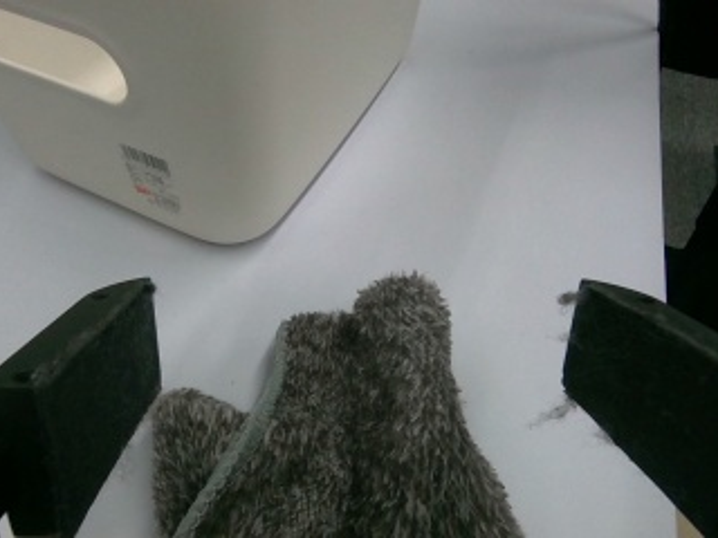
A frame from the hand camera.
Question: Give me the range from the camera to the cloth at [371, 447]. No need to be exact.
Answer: Its depth is about 6 inches.

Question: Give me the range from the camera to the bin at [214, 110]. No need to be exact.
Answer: Its depth is about 7 inches.

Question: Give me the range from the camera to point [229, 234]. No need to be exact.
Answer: Its depth is about 9 inches.

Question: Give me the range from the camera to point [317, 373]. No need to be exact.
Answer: Its depth is about 8 inches.

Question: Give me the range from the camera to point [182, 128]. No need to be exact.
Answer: Its depth is about 7 inches.

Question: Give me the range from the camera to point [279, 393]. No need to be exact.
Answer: Its depth is about 7 inches.

